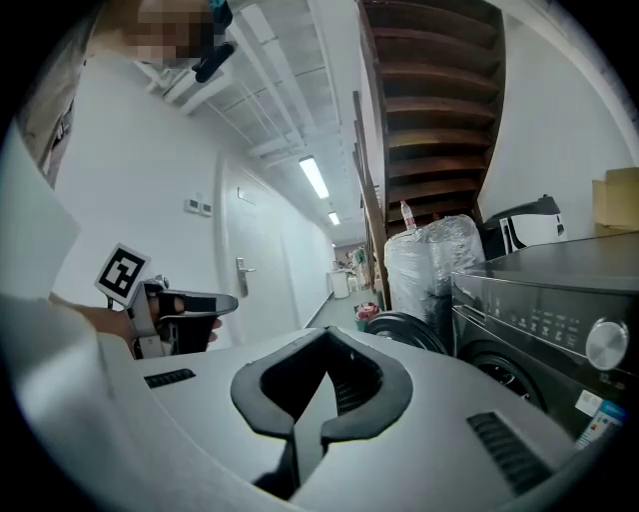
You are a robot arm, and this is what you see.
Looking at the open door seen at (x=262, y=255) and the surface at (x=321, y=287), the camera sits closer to the open door seen at (x=262, y=255).
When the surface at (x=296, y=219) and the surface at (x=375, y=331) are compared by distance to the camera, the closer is the surface at (x=375, y=331).
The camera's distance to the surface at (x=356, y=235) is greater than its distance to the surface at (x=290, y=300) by 9 ft.
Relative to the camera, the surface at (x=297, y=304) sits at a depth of 7 ft.
